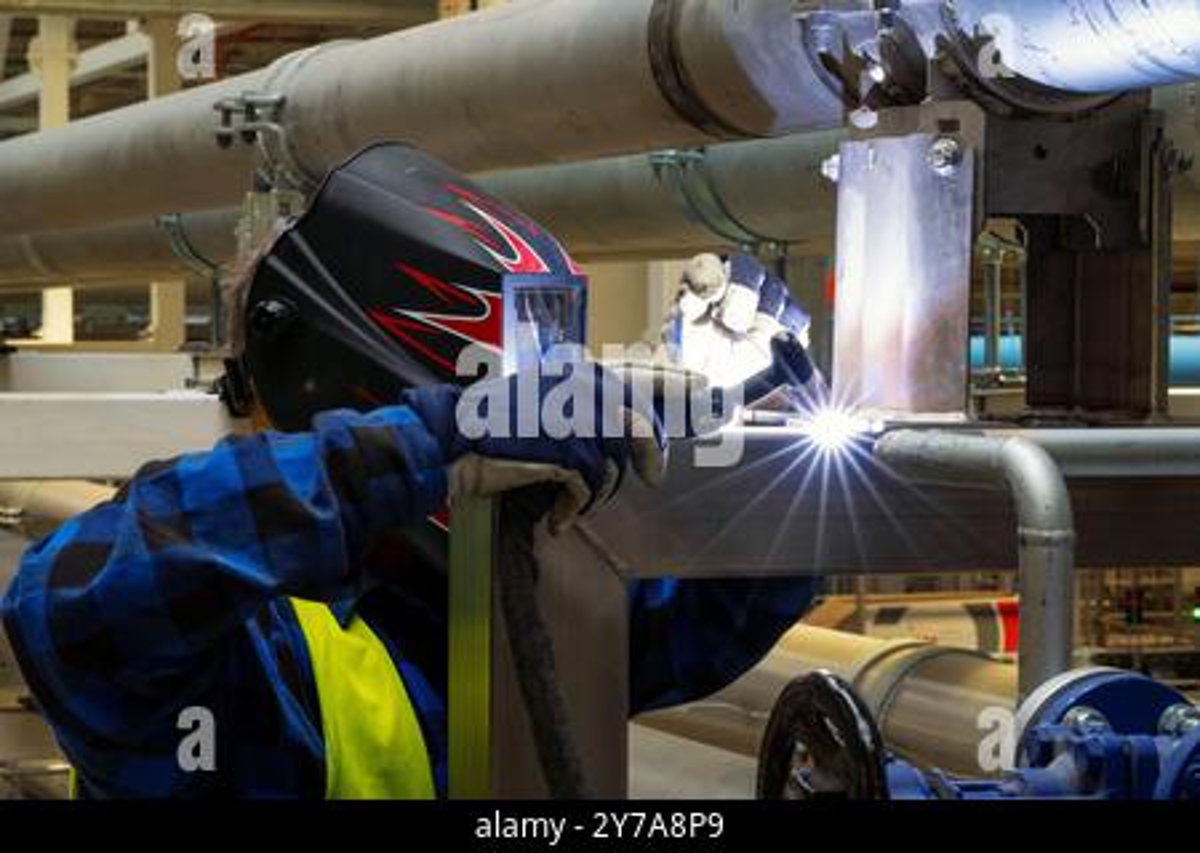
Prompt: Tell me the width of the welding helmet in the real world. (in feet)
Response: 0.8 feet

Prompt: Estimate the camera's range to the plaid sleeve @ (705, 633). (in feet)
Response: 11.9 feet

